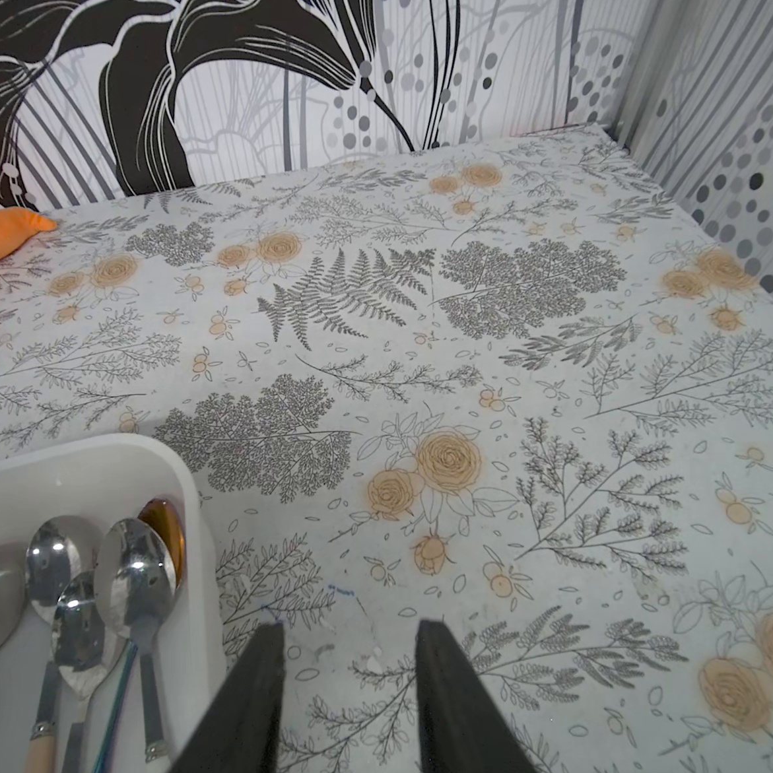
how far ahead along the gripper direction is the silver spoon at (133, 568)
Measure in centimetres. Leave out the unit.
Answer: 10
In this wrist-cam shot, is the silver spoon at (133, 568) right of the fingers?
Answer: no
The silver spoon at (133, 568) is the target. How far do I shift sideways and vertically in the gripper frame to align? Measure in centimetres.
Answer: left: 11, down: 8
